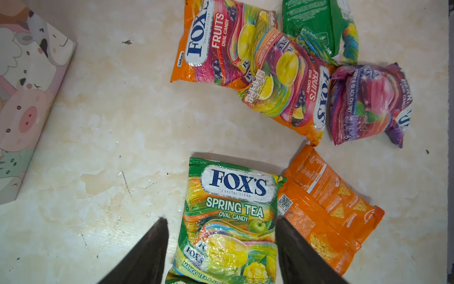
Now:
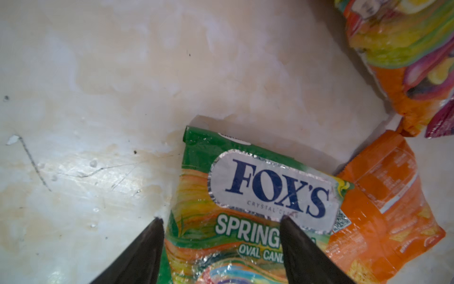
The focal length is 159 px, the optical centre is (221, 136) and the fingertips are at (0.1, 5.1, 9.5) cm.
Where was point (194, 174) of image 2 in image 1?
[194, 178]
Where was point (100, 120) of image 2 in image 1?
[153, 160]
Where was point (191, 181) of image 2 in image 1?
[192, 182]
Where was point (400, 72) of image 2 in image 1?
[279, 117]
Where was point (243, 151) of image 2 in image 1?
[216, 165]
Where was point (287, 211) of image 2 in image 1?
[244, 193]
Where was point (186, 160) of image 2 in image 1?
[189, 172]
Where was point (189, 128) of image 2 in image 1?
[190, 158]
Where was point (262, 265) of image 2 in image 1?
[232, 222]
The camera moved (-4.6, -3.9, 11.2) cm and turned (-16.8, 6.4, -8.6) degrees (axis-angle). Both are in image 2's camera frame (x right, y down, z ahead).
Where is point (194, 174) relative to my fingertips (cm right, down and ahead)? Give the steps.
Match in image 1: (194, 178)
Lens distortion: small
With the camera's turn undone = (194, 178) rotated by (16.8, -6.4, 8.6) degrees = (174, 125)
Disparity in y = 125 − 174 = -49 px
Pixels from centre = 125 − 136 = -11 px
Depth = (focal length × move down − pixels from centre × move ahead) / disparity = (159 × (-3.9) − (-11) × 11.2) / (-49) = (-620.1 − (-123.2)) / (-49) = -496.9 / (-49) = 10.1 cm
Right of the camera ≈ -1.7 cm
Down from the camera ≈ 2.2 cm
Offset = (right, down, depth) − fingertips = (-1.7, 2.2, 10.1) − (0.1, 5.1, 9.5) = (-1.8, -2.9, 0.6) cm
Would the fingertips close on that exact spot? no
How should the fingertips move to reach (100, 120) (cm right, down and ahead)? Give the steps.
Match in image 1: (153, 160)
Lens distortion: small
With the camera's turn undone = (153, 160) rotated by (16.8, -6.4, 8.6) degrees = (131, 101)
Disparity in x = 131 − 100 = 31 px
Pixels from centre = 131 − 221 = -90 px
Depth = (focal length × move right − pixels from centre × move ahead) / disparity = (159 × (-4.6) − (-90) × 11.2) / 31 = (-731.4 − (-1008)) / 31 = 276.6 / 31 = 8.9 cm
Right of the camera = (x − centre x) × depth / focal length = (100 − 221) × 8.9 / 159 = -6.8 cm
Down from the camera = (y − centre y) × depth / focal length = (120 − 136) × 8.9 / 159 = -0.9 cm
Offset = (right, down, depth) − fingertips = (-6.8, -0.9, 8.9) − (0.1, 5.1, 9.5) = (-6.9, -6.0, -0.6) cm
Would the fingertips close on that exact spot? no
